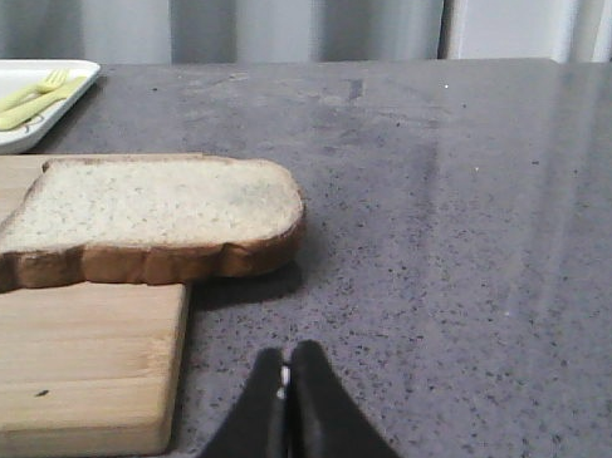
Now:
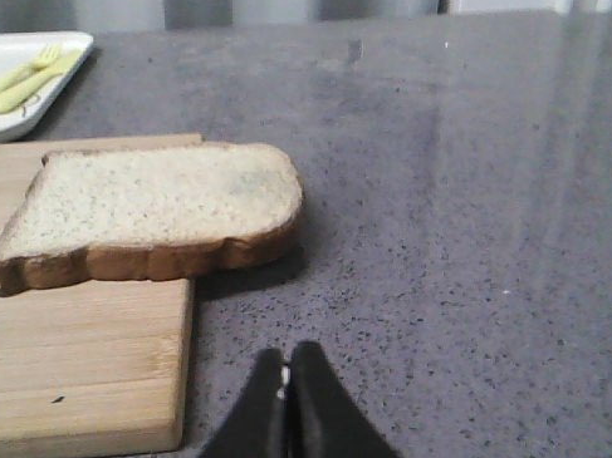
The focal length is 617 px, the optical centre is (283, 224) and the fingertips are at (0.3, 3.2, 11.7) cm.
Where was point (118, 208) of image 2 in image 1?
[117, 212]
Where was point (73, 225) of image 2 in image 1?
[70, 225]
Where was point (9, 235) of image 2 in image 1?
[5, 232]
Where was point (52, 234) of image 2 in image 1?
[48, 232]
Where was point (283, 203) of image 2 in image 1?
[283, 214]
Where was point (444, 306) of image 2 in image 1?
[444, 325]
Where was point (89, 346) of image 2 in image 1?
[79, 344]
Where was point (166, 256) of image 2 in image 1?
[163, 259]
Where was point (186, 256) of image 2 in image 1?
[184, 260]
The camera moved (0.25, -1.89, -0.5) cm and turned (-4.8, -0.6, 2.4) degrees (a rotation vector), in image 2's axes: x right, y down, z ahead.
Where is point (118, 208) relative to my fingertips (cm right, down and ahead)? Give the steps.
In image 1: (117, 212)
Lens distortion: small
Corrected for the turn = (117, 212) rotated by (4.8, 0.6, -2.4) degrees = (122, 167)
Parallax in y = 167 − 208 = -41 px
Pixels from centre = 167 − 224 = -57 px
Depth = (focal length × move down − pixels from centre × move ahead) / parallax = (617 × (-1.89) − (-57) × (-0.5)) / (-41) = (-1166.13 − 28.5) / (-41) = -1194.63 / (-41) = 29.1 cm
Right of the camera = (x − centre x) × depth / focal length = (118 − 283) × 29.1 / 617 = -7.8 cm
Down from the camera = (y − centre y) × depth / focal length = (208 − 224) × 29.1 / 617 = -0.8 cm
From the fingertips = (right, down, depth) − fingertips = (-7.8, -0.8, 29.1) − (0.3, 3.2, 11.7) = (-8.1, -4.0, 17.4) cm
Would closing now pinch that exact spot? no
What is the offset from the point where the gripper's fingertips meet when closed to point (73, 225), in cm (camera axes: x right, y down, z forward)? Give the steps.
In image 1: (70, 225)
Lens distortion: small
Corrected for the turn = (70, 225) rotated by (4.8, 0.6, -2.4) degrees = (76, 182)
Parallax in y = 182 − 225 = -43 px
Pixels from centre = 182 − 224 = -42 px
Depth = (focal length × move down − pixels from centre × move ahead) / parallax = (617 × (-1.89) − (-42) × (-0.5)) / (-43) = (-1166.13 − 21) / (-43) = -1187.13 / (-43) = 27.6 cm
Right of the camera = (x − centre x) × depth / focal length = (73 − 283) × 27.6 / 617 = -9.4 cm
Down from the camera = (y − centre y) × depth / focal length = (225 − 224) × 27.6 / 617 = 0.0 cm
From the fingertips = (right, down, depth) − fingertips = (-9.4, 0.0, 27.6) − (0.3, 3.2, 11.7) = (-9.7, -3.2, 15.9) cm
Would closing now pinch that exact spot? no
